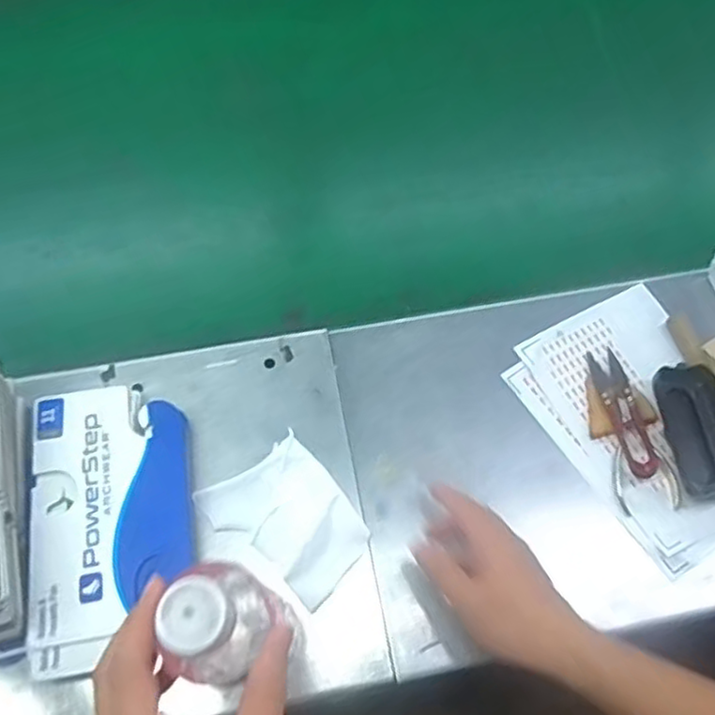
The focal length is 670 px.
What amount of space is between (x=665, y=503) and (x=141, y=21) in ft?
2.530

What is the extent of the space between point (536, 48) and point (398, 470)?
0.541 meters

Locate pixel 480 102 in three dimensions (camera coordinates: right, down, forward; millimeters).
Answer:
(139, -287, 752)

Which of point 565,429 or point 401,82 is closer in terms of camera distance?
point 565,429

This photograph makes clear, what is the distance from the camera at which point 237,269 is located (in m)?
0.647

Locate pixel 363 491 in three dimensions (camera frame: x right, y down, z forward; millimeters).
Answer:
(5, 109, 541)

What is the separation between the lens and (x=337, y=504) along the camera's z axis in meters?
0.524

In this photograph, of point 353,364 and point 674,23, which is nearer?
point 353,364

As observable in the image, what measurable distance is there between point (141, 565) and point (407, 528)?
0.671 ft

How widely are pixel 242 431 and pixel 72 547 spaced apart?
0.155 metres

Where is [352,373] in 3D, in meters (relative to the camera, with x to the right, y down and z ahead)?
(-0.005, 0.014, 0.582)

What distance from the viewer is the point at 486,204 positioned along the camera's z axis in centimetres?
71.1

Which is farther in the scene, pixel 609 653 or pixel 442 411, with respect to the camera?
pixel 442 411

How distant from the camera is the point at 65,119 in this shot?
2.514 ft

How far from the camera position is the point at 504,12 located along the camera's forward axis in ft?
2.612

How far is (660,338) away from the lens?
0.607 meters

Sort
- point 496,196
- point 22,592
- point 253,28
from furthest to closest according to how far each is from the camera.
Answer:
point 253,28 → point 496,196 → point 22,592

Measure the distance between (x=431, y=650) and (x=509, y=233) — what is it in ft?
1.356

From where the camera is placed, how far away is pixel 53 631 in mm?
463

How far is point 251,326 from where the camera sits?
61.8cm

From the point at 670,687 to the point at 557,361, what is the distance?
297 millimetres

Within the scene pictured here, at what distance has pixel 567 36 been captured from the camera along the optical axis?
79.7 cm

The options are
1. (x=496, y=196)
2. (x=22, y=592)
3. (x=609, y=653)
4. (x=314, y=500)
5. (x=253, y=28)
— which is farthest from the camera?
(x=253, y=28)
